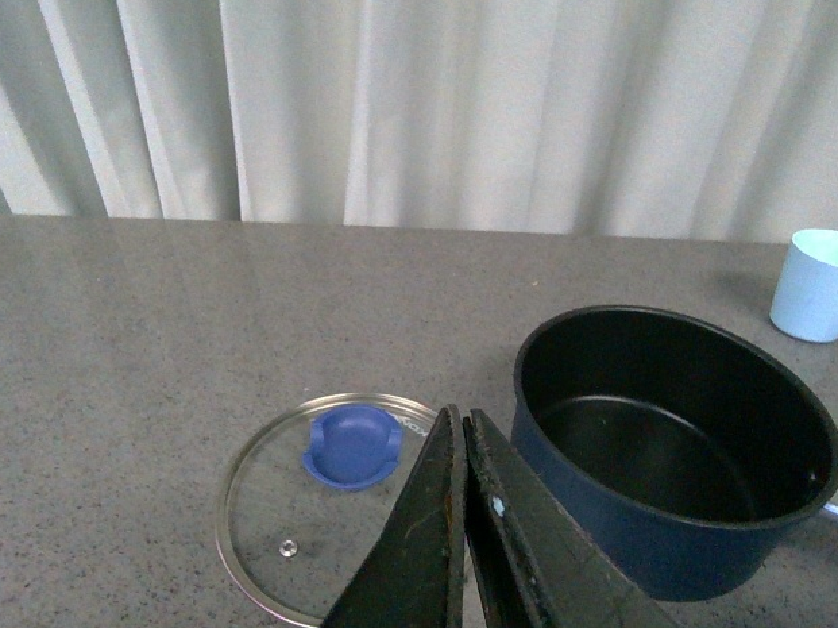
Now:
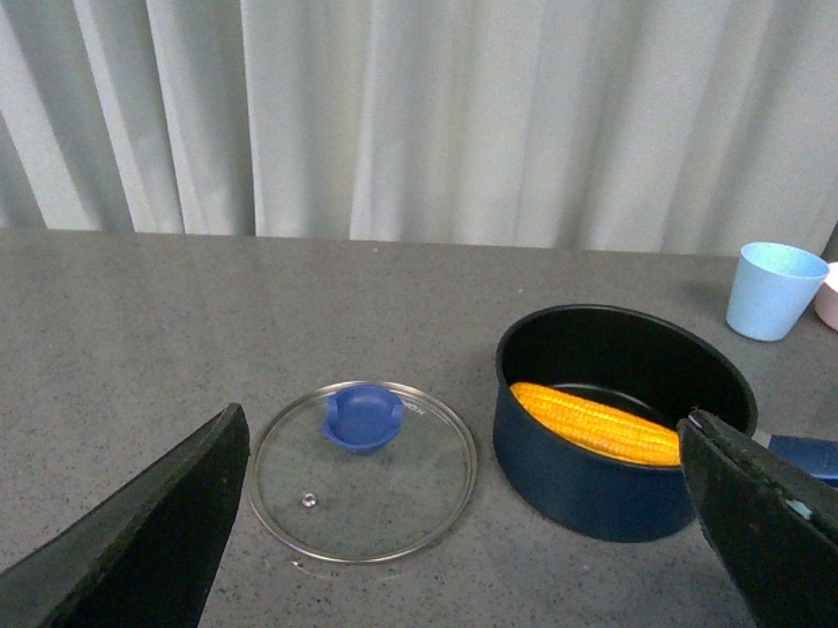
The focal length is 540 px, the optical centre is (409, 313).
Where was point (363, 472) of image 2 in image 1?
[355, 507]
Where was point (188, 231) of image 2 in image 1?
[165, 215]
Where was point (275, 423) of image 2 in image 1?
[253, 445]
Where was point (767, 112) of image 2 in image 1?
[818, 79]
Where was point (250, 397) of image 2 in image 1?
[225, 412]
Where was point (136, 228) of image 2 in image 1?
[109, 212]
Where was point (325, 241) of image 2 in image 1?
[318, 226]
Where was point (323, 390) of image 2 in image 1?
[309, 405]
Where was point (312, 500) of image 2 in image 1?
[292, 548]
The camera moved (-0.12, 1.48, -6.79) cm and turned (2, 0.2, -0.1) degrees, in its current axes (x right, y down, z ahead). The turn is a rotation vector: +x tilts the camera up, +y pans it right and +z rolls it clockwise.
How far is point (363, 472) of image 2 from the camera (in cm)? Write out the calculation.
In image 1: (355, 507)
Lens distortion: small
Corrected for the turn = (355, 507) rotated by (-2, -0.2, 0.1) degrees = (352, 529)
Shift in y = 529 - 472 = 57 px
Pixels from centre = 529 - 313 = 216 px
Depth = (focal length * move down - pixels from centre * move ahead) / shift = (540 * 1.48 - 216 * (-6.79)) / 57 = (799.2 - (-1466.64)) / 57 = 2265.84 / 57 = 39.8 cm
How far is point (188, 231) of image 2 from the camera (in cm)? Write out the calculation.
In image 1: (165, 215)
Lens distortion: small
Corrected for the turn = (165, 215) rotated by (-2, -0.2, 0.1) degrees = (164, 234)
Shift in x = 164 - 188 = -24 px
Pixels from centre = 164 - 409 = -245 px
Depth = (focal length * move right - pixels from centre * move ahead) / shift = (540 * (-0.12) - (-245) * (-6.79)) / (-24) = (-64.8 - 1663.55) / (-24) = -1728.35 / (-24) = 72.0 cm
